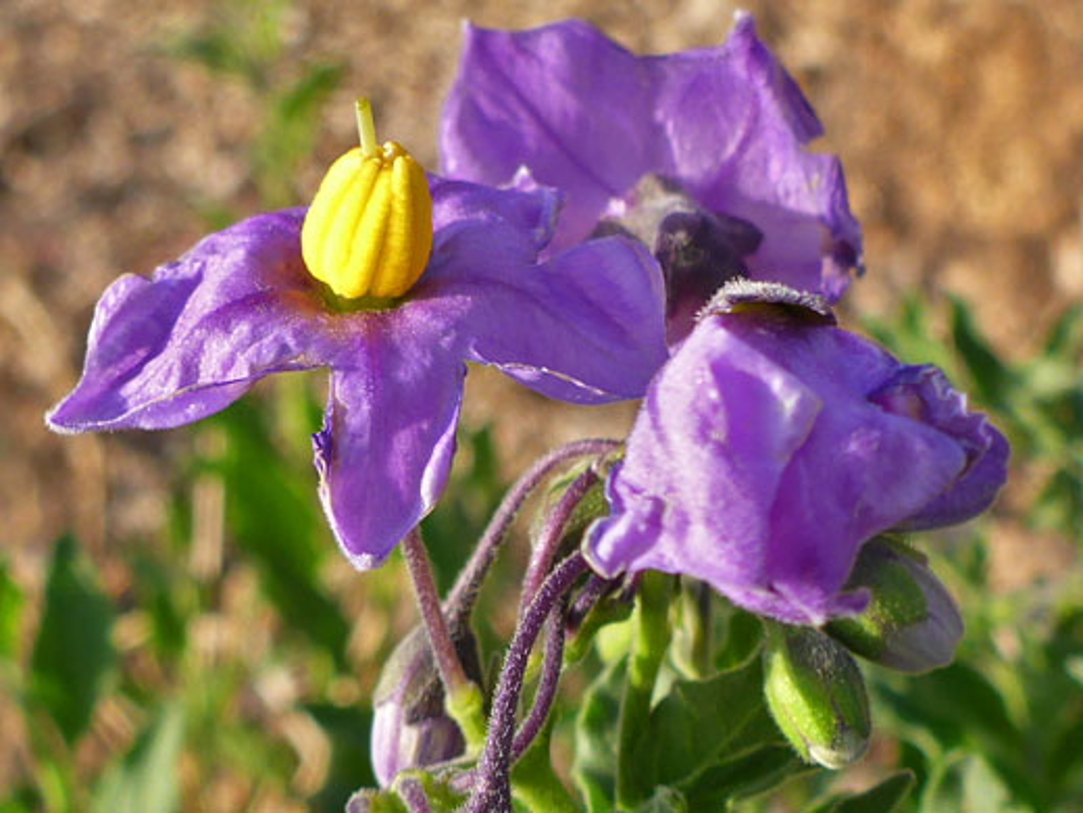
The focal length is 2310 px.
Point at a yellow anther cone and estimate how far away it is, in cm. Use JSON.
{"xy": [369, 219], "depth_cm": 11.2}
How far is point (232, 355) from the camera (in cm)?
11.0
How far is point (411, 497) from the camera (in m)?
0.106
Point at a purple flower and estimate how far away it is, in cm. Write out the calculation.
Location: (375, 349)
Edge pixels: (51, 411), (659, 311)
Size in the image = sqrt((659 - 51)^2 + (411 - 311)^2) = 616 px
Real size: about 3.0 cm
Distance from the camera = focal length * real size / size in the image = 2310 * 3.0 / 616 = 11.2 cm
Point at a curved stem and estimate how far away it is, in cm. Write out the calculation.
Location: (444, 645)
Edge pixels: (407, 534), (477, 747)
Size in the image = sqrt((477 - 407)^2 + (747 - 534)^2) = 224 px
Real size: about 1.1 cm
Distance from the camera = focal length * real size / size in the image = 2310 * 1.1 / 224 = 11.3 cm
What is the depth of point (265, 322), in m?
0.112
